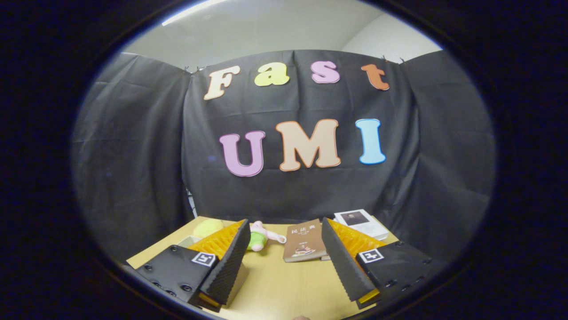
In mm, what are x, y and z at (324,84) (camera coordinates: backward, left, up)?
(-800, -238, 608)

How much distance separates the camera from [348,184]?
0.810m

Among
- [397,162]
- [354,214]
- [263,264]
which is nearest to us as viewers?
[263,264]

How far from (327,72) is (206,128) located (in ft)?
3.160

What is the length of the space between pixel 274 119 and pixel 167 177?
858mm

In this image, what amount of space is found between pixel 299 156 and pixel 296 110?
0.322 metres

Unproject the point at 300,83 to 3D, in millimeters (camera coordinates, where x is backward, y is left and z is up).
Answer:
(-811, -83, 610)

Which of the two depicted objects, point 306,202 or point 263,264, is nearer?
point 263,264

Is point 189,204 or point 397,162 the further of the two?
point 189,204

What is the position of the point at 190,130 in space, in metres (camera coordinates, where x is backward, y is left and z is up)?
(-0.878, 0.723, 0.300)

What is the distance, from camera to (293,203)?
2.813 ft

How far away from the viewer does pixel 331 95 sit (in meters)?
0.800

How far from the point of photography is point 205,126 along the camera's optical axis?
87.9cm

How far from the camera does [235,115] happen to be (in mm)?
858

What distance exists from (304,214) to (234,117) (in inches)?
33.14

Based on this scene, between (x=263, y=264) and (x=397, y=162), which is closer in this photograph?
(x=263, y=264)

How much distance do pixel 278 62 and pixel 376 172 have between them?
1105 millimetres

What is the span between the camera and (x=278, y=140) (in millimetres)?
841

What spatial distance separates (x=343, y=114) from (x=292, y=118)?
319 mm

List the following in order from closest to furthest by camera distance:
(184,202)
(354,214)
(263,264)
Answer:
1. (263,264)
2. (354,214)
3. (184,202)

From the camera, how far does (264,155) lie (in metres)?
0.853

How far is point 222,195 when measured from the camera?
89.0 cm

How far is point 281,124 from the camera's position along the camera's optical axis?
833 mm
